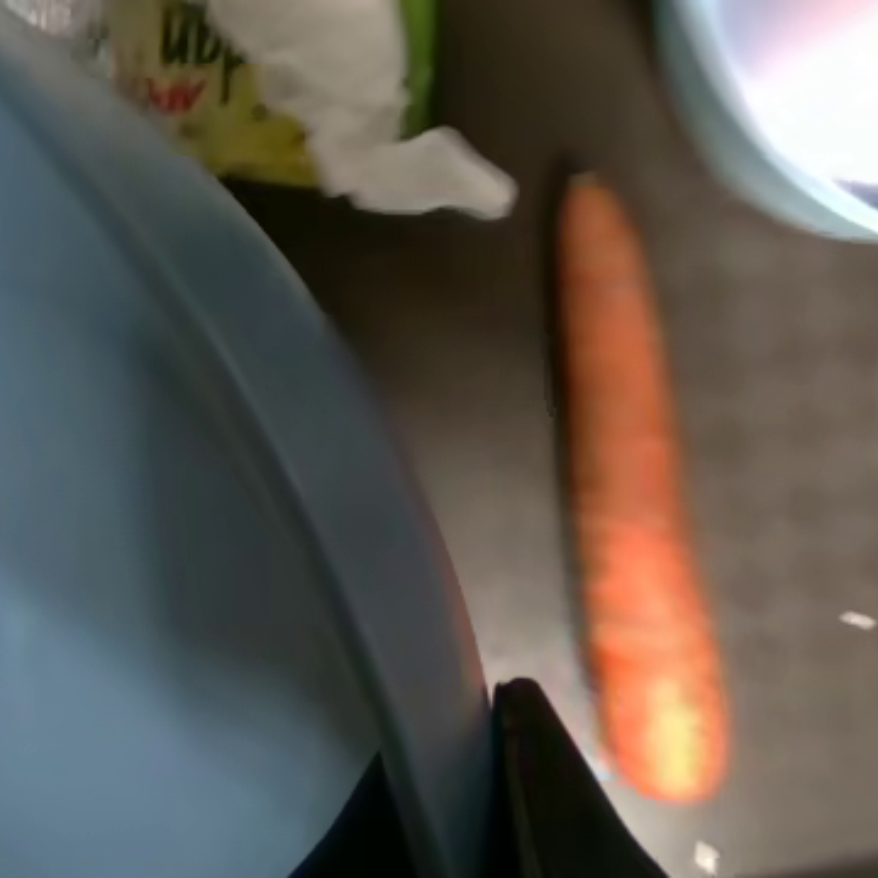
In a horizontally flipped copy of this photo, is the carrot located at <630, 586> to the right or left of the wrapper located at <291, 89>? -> Left
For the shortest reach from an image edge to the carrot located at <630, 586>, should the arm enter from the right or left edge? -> Right
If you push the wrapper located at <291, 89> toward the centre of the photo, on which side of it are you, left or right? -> Left
